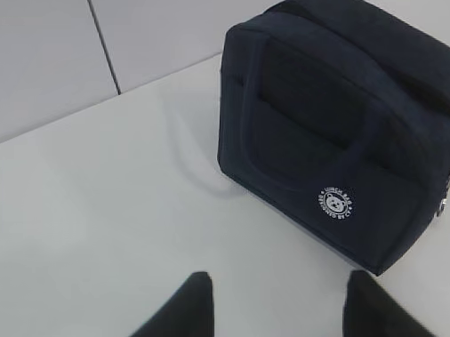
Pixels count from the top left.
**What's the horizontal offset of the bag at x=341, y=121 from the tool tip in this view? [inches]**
2.0 inches right

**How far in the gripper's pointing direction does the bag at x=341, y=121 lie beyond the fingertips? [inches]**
9.3 inches

